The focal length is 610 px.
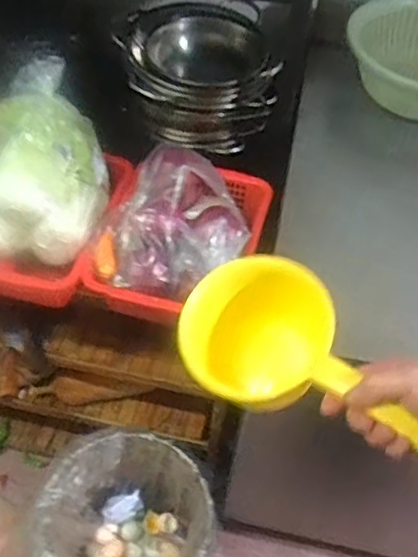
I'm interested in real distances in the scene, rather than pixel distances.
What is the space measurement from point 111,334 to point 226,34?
590mm

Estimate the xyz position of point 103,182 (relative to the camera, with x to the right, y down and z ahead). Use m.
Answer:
(-0.162, -0.148, 0.932)

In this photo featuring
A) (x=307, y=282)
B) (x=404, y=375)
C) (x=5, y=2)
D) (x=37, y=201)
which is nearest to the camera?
(x=404, y=375)

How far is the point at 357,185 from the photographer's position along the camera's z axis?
1.14 meters

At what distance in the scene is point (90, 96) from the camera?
1163 millimetres

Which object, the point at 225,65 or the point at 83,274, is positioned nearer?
the point at 83,274

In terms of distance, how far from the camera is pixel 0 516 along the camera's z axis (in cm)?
122.0

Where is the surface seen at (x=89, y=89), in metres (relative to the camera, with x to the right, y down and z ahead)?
(-0.226, -0.357, 1.147)

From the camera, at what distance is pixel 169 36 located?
1062 millimetres

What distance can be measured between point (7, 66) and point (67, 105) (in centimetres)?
42.2

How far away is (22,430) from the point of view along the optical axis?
55.94 inches

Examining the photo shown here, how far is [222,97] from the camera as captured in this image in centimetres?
104.0

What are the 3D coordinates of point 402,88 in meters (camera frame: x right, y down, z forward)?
(0.310, -0.305, 0.985)

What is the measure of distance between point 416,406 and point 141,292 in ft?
1.35

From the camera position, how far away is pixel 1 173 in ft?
2.57

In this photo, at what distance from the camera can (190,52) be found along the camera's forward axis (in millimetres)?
1099

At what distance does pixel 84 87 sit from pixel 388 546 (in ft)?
3.47

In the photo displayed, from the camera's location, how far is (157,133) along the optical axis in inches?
44.04

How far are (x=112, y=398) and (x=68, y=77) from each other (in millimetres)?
628

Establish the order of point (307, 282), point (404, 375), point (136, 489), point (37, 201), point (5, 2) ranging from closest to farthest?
point (404, 375)
point (307, 282)
point (37, 201)
point (5, 2)
point (136, 489)

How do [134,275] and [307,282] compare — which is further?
[134,275]

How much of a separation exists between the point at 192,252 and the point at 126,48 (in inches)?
16.85

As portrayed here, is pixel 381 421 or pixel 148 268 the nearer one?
pixel 381 421
